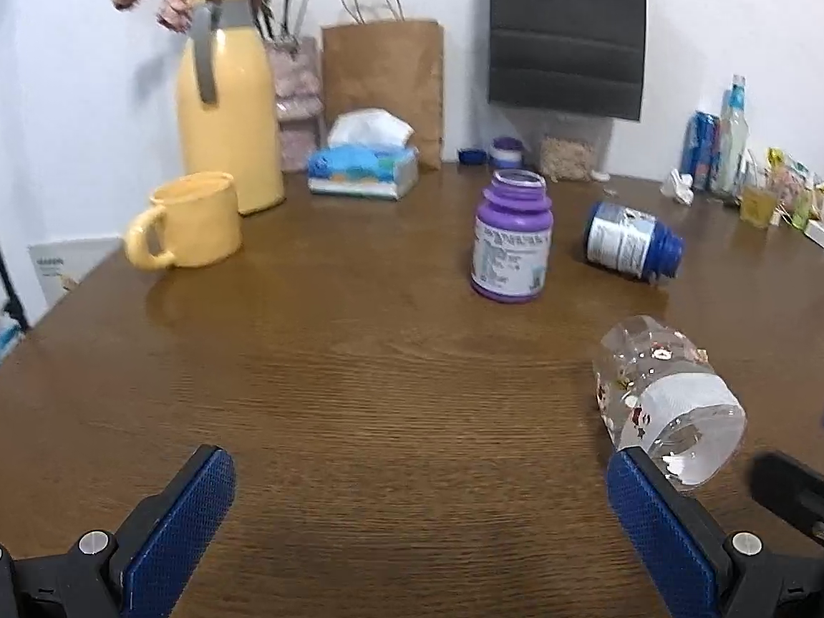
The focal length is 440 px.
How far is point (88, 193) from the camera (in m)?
0.820
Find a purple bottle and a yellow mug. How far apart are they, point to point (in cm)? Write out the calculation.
Purple bottle: pixel (515, 219), depth ≈ 32.2 cm
Yellow mug: pixel (193, 215), depth ≈ 38.5 cm
Offset in the image plane ≈ 29.6 cm
Depth offset = 38.5 − 32.2 = 6.3 cm
Straight-line distance = √(offset in the image plane² + depth offset²) = √(29.6² + 6.3²) = 30.3 cm
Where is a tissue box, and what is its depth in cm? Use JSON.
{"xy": [336, 170], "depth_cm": 56.4}
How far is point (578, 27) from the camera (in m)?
0.530
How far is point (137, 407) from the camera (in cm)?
24.7
